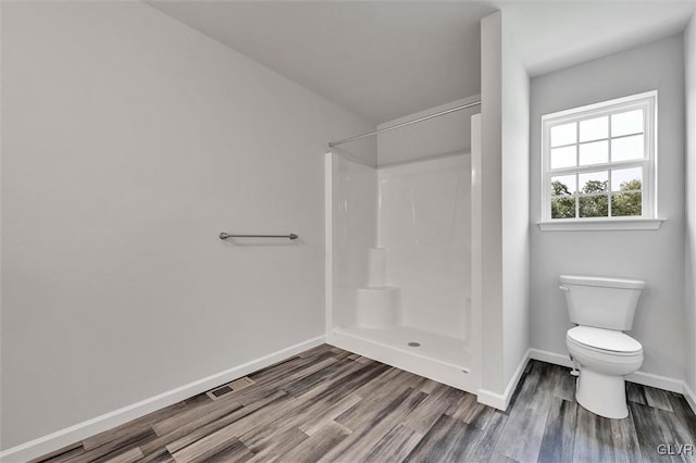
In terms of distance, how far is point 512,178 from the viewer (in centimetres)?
197

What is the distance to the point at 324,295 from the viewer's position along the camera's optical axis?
2.76 meters

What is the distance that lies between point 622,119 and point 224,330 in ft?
10.5

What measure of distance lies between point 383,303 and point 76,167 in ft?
8.16

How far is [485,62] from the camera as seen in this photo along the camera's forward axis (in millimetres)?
1771

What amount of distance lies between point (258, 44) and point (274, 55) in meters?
0.15

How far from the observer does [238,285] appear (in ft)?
6.97

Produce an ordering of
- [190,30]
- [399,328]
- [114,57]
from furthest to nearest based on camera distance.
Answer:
[399,328]
[190,30]
[114,57]

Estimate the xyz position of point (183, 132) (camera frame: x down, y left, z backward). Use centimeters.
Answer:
(-62, 103, -186)

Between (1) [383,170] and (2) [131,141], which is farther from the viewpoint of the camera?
(1) [383,170]

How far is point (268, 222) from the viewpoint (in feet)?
7.61

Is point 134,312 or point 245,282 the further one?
point 245,282

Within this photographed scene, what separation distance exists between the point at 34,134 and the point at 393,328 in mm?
2803

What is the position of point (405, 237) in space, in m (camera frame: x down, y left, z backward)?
(0.06, -0.61, -3.18)

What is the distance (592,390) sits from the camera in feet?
5.71

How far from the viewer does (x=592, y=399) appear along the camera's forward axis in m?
1.73

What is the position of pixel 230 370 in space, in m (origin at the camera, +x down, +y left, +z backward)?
(0.96, 0.81, -2.06)

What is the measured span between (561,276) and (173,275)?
2672mm

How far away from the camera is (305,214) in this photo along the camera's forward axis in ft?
8.54

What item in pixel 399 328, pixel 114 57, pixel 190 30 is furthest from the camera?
pixel 399 328

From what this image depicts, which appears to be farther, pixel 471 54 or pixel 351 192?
pixel 351 192

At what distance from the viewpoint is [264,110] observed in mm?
2307

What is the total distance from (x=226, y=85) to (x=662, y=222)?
3062 millimetres
